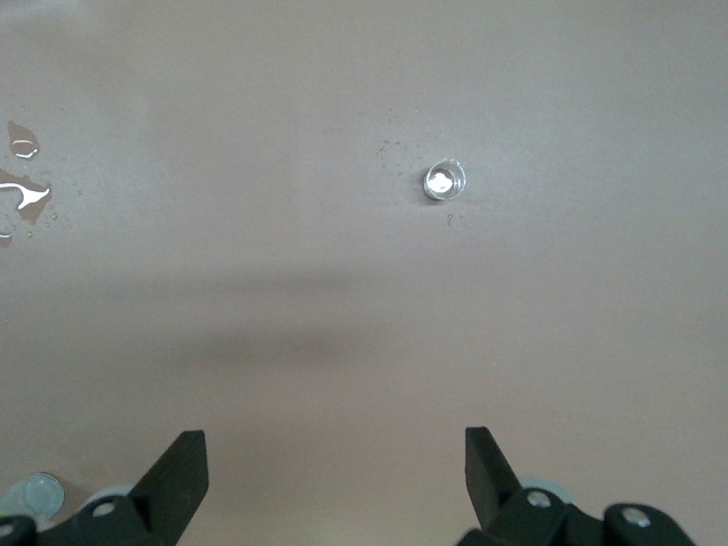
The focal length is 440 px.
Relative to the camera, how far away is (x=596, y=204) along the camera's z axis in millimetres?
595

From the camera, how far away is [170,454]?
0.444 ft

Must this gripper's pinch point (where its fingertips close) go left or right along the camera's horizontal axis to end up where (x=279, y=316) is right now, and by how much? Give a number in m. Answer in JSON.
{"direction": "left", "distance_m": 0.114}

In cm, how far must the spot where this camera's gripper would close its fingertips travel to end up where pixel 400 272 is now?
46.1

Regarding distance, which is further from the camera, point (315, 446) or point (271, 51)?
point (315, 446)

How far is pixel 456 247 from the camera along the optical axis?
610 mm

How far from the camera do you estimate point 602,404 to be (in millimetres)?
631

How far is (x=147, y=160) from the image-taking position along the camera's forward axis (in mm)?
606

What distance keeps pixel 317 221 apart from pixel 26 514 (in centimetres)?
63.9

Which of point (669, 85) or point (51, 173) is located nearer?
point (669, 85)

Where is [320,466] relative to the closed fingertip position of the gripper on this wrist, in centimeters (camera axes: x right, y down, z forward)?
(-5.9, 23.0, 49.7)

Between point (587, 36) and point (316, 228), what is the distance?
43.4 centimetres

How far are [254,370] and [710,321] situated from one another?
2.133ft

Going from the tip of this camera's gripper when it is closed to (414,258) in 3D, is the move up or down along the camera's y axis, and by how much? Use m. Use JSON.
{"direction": "up", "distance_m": 0.082}

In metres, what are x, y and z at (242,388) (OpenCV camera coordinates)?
(-0.182, 0.167, 0.648)

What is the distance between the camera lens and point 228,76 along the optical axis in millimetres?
587

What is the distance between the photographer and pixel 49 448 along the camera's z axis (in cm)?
67.1

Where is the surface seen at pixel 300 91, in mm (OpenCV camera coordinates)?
(-88, -245, 587)

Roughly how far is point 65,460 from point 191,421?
0.699 feet

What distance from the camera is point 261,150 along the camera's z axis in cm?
59.9

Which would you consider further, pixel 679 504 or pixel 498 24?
pixel 679 504

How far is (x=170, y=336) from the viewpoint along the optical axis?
0.640 metres

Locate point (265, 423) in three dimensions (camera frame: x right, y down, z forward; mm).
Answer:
(-150, 222, 654)

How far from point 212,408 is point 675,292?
0.683 meters

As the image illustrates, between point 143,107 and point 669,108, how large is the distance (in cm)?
70.3
